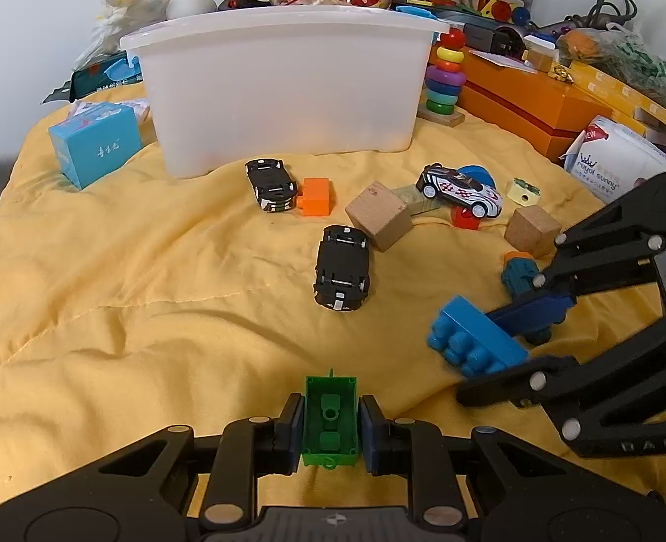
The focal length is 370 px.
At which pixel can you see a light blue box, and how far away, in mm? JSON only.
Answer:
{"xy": [95, 144], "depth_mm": 302}

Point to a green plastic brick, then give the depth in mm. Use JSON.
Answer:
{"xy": [331, 422], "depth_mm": 134}

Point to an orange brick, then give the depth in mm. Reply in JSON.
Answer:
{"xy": [316, 196], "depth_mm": 267}

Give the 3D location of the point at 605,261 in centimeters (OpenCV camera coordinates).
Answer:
(11.7, -0.8, 13.0)

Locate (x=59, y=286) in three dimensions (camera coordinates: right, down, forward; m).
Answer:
(-0.179, 0.003, 0.197)

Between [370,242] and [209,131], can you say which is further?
[209,131]

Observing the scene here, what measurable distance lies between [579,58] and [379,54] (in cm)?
37.4

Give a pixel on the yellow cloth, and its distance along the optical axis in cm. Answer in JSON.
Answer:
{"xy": [134, 291], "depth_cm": 20.5}

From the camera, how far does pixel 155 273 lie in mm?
214

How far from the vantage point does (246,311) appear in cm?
20.0

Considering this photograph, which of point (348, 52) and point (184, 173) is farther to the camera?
point (184, 173)

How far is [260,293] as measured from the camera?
21.0 centimetres

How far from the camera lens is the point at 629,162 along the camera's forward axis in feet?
0.936

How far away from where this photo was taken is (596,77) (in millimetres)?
388

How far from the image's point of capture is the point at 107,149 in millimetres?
315

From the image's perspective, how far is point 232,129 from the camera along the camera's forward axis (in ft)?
0.968

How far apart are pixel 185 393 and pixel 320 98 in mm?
257

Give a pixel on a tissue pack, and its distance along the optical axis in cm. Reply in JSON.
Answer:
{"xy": [616, 159], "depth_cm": 29.4}

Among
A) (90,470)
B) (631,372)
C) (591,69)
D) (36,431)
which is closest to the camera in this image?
(90,470)

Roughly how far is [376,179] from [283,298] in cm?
15.2

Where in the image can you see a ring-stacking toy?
(445, 77)

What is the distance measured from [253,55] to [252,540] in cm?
30.0

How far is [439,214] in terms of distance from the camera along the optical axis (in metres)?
0.276
